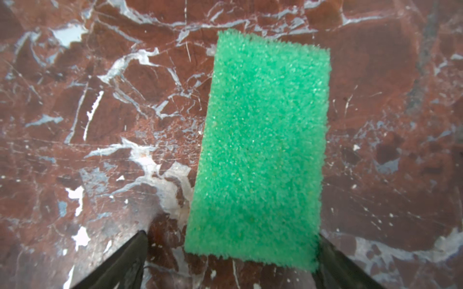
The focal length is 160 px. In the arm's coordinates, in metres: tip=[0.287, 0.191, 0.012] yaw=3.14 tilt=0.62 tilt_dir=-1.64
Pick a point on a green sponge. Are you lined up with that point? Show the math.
Green sponge: pixel (269, 107)
Spot straight below the gripper: (226, 234)
Offset right in the image: about 0.025 m
Offset up in the image: about 0.072 m
Image right, in the arm's axes = (cos(yaw), sin(yaw)) = (cos(3.14), sin(3.14)) = (-1.000, 0.002)
Image up, in the arm's axes = (-sin(yaw), cos(yaw)) = (-0.002, -1.000)
Move = offset right * image right + offset up * image up = 0.025 * (-1.000, 0.002) + 0.072 * (-0.002, -1.000) = (-0.025, -0.072) m
Goal = tip + move = (0.287, 0.191) + (-0.025, -0.072) = (0.262, 0.119) m
Distance to move = sqrt((-0.025)^2 + (-0.072)^2) = 0.076 m
Lined up (within 0.02 m)? 0.076 >= 0.02, so no
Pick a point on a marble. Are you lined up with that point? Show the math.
Marble: pixel (106, 66)
Spot straight below the gripper: (226, 234)
Offset right in the image: about -0.082 m
Offset up in the image: about 0.101 m
Image right, in the arm's axes = (cos(yaw), sin(yaw)) = (cos(3.14), sin(3.14)) = (-1.000, 0.002)
Image up, in the arm's axes = (-sin(yaw), cos(yaw)) = (-0.002, -1.000)
Move = offset right * image right + offset up * image up = -0.082 * (-1.000, 0.002) + 0.101 * (-0.002, -1.000) = (0.082, -0.101) m
Goal = tip + move = (0.287, 0.191) + (0.082, -0.101) = (0.369, 0.090) m
Distance to move = sqrt(0.082^2 + (-0.101)^2) = 0.130 m
Lined up (within 0.02 m)? 0.130 >= 0.02, so no
